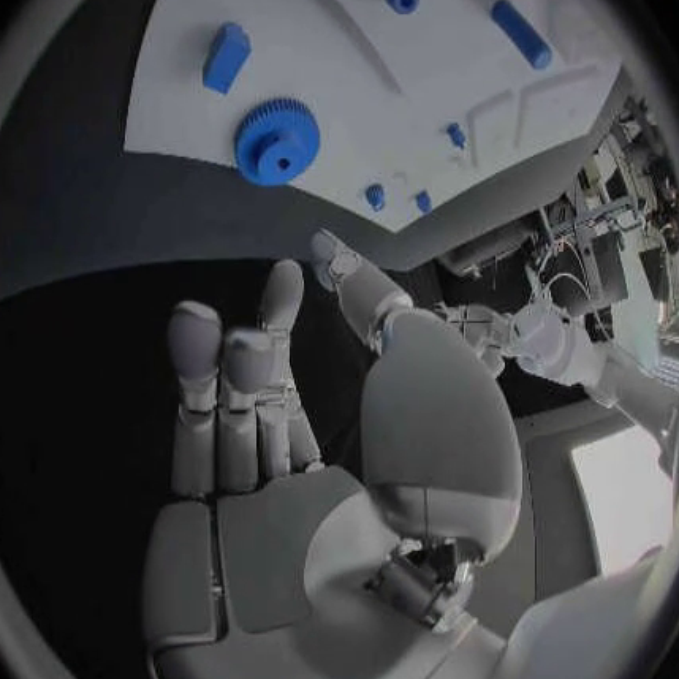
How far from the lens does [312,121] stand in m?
0.11

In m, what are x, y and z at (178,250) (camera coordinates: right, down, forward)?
(-0.178, -0.081, 0.189)

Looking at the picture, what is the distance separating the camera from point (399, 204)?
283mm

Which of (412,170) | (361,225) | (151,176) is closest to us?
(151,176)

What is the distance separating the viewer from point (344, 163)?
0.578 feet

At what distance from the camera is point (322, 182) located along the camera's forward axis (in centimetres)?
19.1

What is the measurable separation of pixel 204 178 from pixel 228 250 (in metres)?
0.12

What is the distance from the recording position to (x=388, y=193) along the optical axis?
246mm

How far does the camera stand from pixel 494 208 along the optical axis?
0.41 metres

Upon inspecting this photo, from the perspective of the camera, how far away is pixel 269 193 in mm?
185

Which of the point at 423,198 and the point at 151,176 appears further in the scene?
the point at 423,198

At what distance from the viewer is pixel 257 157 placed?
0.379 ft

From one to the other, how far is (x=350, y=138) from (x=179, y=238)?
18.3cm

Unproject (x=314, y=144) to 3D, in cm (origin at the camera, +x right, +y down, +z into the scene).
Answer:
(-1.6, -11.1, 12.8)

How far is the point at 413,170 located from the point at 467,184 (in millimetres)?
134

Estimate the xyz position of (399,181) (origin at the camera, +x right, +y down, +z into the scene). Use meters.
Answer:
(0.073, -0.151, 0.225)

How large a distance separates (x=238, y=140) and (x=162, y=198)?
0.08 m

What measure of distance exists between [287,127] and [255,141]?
0.070 feet

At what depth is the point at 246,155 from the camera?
0.11 m

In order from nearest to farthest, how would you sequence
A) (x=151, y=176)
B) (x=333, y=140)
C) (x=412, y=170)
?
(x=151, y=176)
(x=333, y=140)
(x=412, y=170)

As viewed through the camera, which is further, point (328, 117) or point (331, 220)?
point (331, 220)

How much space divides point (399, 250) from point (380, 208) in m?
0.33
